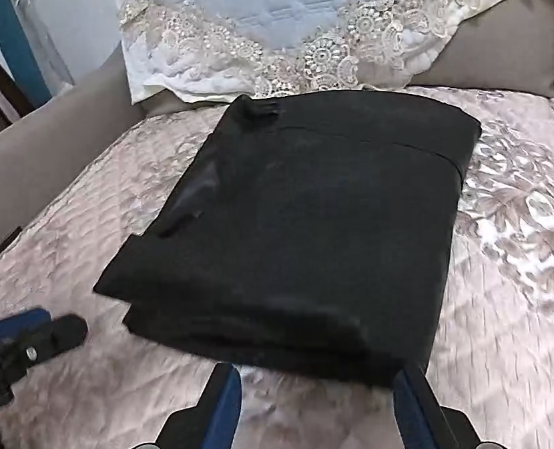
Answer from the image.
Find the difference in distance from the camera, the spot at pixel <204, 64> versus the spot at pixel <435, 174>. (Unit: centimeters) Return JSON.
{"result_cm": 34.0}

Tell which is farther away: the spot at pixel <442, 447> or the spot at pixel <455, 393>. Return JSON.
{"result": "spot at pixel <455, 393>"}

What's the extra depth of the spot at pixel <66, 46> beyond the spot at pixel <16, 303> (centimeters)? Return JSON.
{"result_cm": 92.2}

